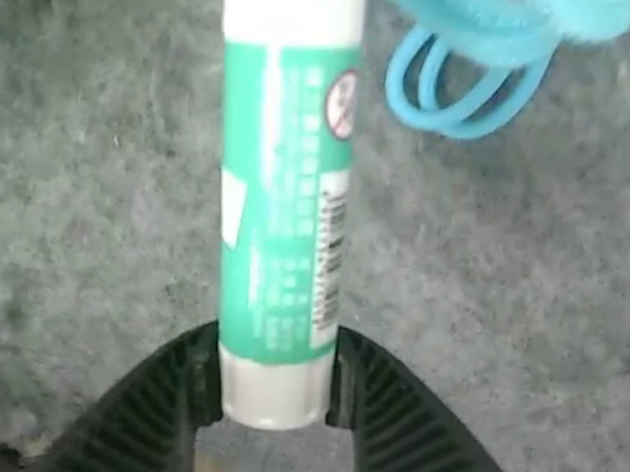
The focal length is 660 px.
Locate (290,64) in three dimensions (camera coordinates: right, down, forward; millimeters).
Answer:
(-3, -24, 91)

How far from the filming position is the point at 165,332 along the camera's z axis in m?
0.237

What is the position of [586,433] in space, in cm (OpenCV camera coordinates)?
(10.5, 7.7, 25.4)

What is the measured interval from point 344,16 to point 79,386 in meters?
0.197

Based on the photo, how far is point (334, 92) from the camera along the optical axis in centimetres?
9.5

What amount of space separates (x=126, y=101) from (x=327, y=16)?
0.436 feet

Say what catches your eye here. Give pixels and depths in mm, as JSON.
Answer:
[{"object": "green-and-white glue stick", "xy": [286, 168], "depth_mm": 96}]

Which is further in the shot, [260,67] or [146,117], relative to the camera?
[146,117]

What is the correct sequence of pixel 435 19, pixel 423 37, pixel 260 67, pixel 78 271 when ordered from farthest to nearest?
pixel 78 271 → pixel 423 37 → pixel 435 19 → pixel 260 67

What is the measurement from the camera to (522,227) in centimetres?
22.7

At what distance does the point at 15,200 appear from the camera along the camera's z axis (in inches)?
8.61

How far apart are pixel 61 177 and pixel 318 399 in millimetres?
138

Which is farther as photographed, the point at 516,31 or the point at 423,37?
the point at 423,37

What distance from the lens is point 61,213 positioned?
221mm

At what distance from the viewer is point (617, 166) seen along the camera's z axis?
0.221m

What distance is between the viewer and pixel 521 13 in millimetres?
140

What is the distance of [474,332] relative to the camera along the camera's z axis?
0.239 meters

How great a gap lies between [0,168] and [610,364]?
0.225m
